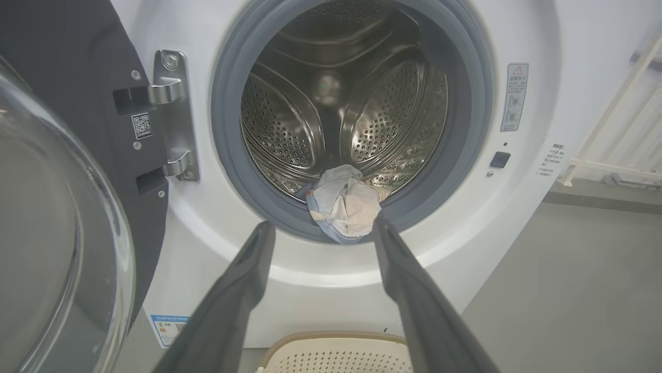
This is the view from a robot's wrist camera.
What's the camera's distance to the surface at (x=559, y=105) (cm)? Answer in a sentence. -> The distance from the camera to the surface at (x=559, y=105) is 27.6 cm.
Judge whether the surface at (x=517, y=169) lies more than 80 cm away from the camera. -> No
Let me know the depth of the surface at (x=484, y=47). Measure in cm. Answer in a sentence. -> The camera's distance to the surface at (x=484, y=47) comes out to 24.9 cm.
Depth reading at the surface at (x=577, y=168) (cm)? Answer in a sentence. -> Relative to the camera, the surface at (x=577, y=168) sits at a depth of 116.8 cm.
